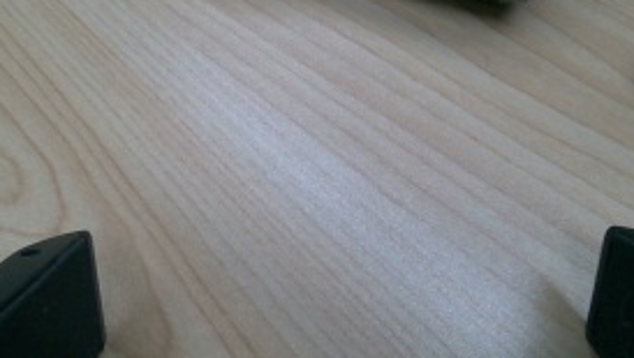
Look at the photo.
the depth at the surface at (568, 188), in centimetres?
~11.4 centimetres
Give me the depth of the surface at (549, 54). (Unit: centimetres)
~13.4 centimetres
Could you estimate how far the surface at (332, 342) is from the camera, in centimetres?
~9.5 centimetres
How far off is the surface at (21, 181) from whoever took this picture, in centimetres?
~11.0 centimetres
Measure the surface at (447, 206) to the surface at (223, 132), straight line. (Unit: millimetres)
~54 millimetres
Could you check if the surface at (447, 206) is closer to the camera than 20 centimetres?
yep
